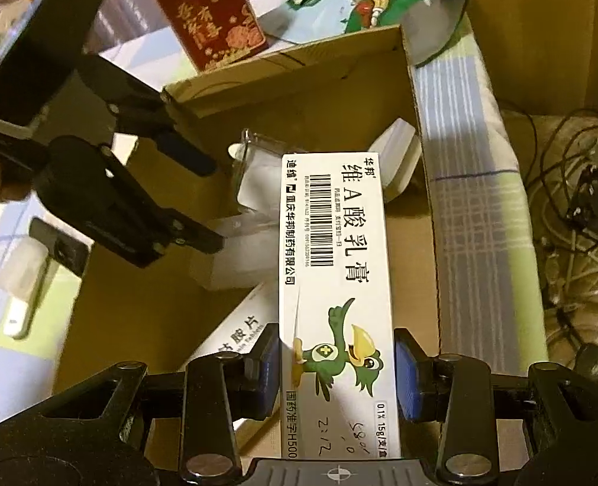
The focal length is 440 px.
Along the viewing direction, how far away is the ointment carton at column 337, row 272?
~132 millimetres
Distance from the spot at pixel column 41, row 38 to the ointment carton at column 337, row 272?
~150 millimetres
Estimate depth: the spot at pixel column 496, row 278.
~295 millimetres
I wonder if the spot at pixel column 41, row 38 is further away from the camera than the spot at pixel column 283, row 386.
yes
